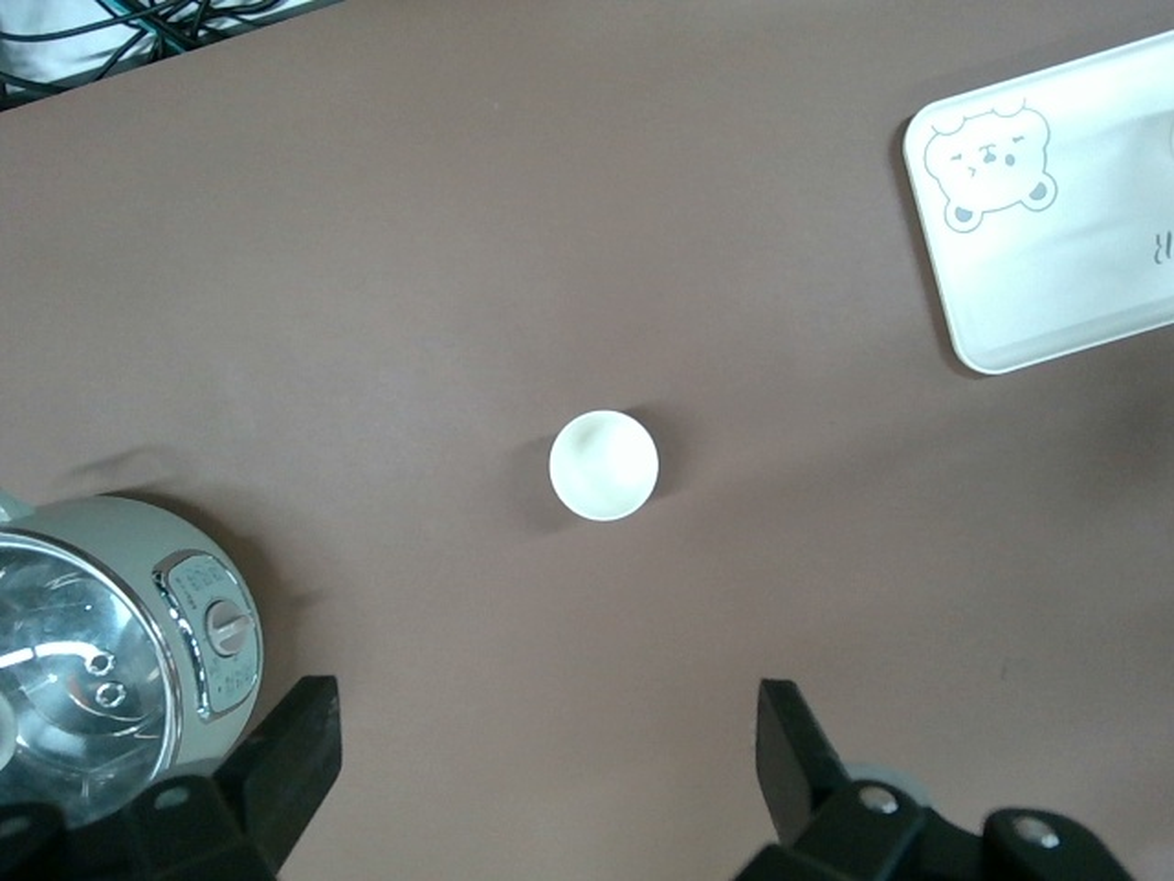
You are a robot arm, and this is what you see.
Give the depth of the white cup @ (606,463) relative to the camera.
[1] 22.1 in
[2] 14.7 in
[1] 22.1 in
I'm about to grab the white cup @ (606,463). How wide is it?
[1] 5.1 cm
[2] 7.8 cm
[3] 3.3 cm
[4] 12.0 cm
[2] 7.8 cm
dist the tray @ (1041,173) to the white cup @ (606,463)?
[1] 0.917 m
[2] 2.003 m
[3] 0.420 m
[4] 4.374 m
[3] 0.420 m
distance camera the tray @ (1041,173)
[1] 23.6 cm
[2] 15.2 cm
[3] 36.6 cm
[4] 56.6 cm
[4] 56.6 cm
